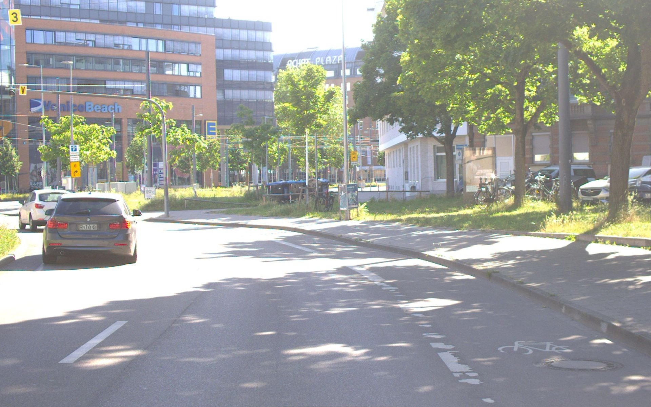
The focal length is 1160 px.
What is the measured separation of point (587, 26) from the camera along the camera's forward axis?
23.7 meters

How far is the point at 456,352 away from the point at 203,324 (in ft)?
10.5

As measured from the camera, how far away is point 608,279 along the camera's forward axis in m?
16.0

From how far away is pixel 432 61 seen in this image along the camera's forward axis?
125 feet

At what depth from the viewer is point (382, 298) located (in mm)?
15430

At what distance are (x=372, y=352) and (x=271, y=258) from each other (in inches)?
525

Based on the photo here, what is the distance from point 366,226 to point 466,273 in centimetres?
1503

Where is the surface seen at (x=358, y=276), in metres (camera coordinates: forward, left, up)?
(19.02, -0.58, -1.25)

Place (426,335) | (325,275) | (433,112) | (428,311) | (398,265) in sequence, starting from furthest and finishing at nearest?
(433,112) → (398,265) → (325,275) → (428,311) → (426,335)

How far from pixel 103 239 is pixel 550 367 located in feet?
43.5

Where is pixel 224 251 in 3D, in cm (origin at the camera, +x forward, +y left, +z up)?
(2606, 222, -116)

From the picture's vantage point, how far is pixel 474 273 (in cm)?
1962

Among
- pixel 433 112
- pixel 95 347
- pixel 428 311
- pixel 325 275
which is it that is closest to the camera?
pixel 95 347

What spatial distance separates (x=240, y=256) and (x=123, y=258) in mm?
2586

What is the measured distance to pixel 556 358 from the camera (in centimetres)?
1010

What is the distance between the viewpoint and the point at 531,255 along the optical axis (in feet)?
69.2

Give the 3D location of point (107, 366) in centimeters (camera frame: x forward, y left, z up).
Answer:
(951, 177, -136)

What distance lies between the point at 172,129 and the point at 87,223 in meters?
44.1

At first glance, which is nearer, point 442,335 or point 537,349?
point 537,349

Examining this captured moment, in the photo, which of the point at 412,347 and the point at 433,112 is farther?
the point at 433,112

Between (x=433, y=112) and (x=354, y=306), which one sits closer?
(x=354, y=306)

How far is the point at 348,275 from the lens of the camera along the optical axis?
63.4 ft

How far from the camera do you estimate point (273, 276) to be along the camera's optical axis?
61.9 feet
